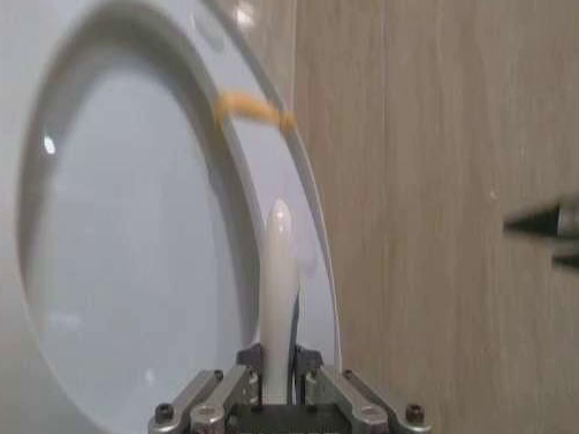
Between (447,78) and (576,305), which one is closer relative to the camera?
(576,305)

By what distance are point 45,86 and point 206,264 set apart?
0.601ft

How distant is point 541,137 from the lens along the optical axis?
1.866 feet

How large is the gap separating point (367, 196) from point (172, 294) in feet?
1.638

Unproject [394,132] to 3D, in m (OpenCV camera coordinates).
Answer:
(0.200, -0.121, 0.742)

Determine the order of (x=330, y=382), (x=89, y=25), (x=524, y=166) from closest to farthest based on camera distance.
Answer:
(x=330, y=382)
(x=89, y=25)
(x=524, y=166)

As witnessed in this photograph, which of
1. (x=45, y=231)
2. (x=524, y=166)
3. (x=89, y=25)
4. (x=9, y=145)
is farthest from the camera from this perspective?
(x=524, y=166)

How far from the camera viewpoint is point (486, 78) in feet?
2.096

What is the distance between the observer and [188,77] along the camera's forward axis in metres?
0.411

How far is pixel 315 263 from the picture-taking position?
39.0cm

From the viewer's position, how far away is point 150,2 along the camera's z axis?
395mm

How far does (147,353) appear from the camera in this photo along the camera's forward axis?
31.8cm

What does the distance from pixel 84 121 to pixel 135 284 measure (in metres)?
0.123

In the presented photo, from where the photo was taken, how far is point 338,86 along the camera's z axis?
2.848 feet

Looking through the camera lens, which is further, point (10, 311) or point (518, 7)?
point (518, 7)

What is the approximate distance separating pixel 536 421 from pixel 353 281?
0.337m

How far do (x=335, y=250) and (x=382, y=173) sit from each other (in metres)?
0.155

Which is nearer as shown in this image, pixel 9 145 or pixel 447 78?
pixel 9 145

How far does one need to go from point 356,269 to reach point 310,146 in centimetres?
26.9

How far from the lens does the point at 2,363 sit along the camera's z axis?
19.7cm

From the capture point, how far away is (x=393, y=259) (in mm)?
700

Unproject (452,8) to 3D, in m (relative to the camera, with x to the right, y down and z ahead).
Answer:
(0.291, -0.279, 0.702)

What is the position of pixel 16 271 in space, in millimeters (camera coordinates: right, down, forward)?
(-164, 24, 212)
